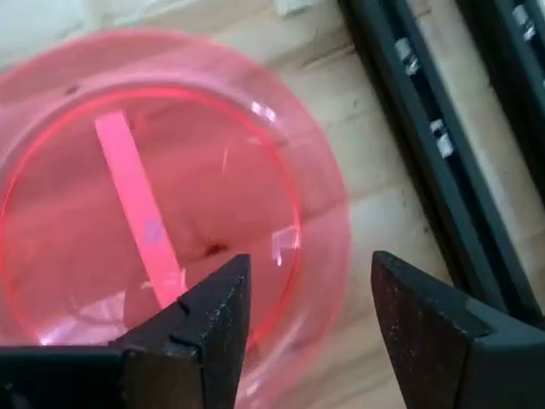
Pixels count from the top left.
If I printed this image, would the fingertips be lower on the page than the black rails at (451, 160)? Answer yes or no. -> Yes.
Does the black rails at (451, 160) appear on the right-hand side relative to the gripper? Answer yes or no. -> yes
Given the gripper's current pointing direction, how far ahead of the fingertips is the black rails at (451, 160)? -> I'd say 5.0 centimetres.
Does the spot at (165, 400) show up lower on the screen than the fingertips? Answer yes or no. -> Yes.
